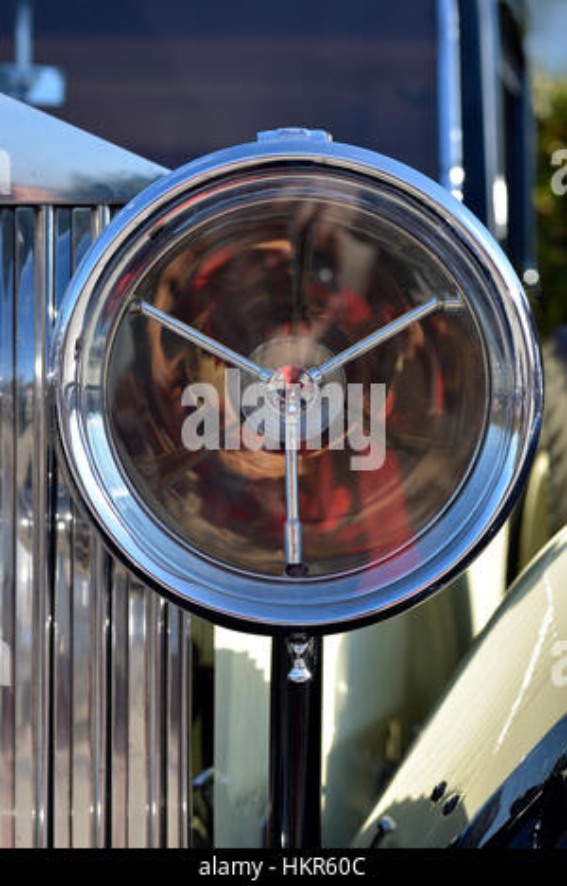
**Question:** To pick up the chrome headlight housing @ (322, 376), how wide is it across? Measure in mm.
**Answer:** ~270 mm

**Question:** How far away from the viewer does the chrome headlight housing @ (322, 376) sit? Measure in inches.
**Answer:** ~36.6 in

